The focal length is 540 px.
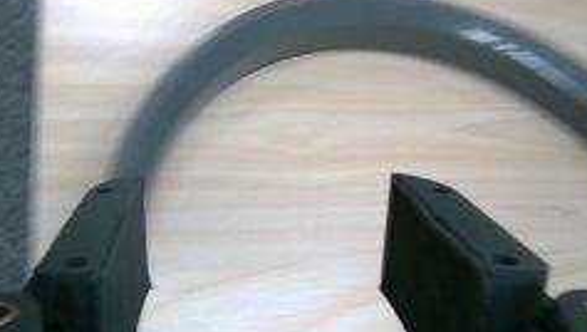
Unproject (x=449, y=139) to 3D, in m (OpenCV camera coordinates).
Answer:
(0.062, -0.010, 0.227)

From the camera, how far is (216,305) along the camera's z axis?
15.7 centimetres

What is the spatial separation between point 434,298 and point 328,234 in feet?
0.32

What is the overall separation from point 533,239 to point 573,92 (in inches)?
2.94

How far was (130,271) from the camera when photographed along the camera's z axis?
0.279ft

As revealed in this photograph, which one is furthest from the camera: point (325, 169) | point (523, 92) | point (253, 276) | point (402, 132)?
point (523, 92)

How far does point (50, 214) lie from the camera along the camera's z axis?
0.15m

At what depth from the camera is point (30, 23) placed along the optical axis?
93.4 cm

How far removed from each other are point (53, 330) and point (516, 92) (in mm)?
236

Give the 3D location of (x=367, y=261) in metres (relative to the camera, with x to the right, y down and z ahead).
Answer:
(0.024, 0.032, 0.184)

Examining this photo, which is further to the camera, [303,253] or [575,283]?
[575,283]

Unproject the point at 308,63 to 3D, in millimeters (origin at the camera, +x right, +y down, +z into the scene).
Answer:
(5, -41, 219)

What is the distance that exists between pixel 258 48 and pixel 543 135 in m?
0.13

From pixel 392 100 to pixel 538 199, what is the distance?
0.231 feet

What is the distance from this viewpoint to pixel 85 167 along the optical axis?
0.16 meters

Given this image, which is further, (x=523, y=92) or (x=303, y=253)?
(x=523, y=92)

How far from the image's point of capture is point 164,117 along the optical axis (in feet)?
0.55

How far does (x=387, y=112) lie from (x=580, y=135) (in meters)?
0.10

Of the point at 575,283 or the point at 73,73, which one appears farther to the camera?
the point at 575,283

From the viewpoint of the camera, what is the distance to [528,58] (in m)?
0.25

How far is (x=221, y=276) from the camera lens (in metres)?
0.16

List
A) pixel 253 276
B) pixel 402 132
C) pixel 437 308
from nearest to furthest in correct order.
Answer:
pixel 437 308, pixel 253 276, pixel 402 132

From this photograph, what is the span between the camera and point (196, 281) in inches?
6.25
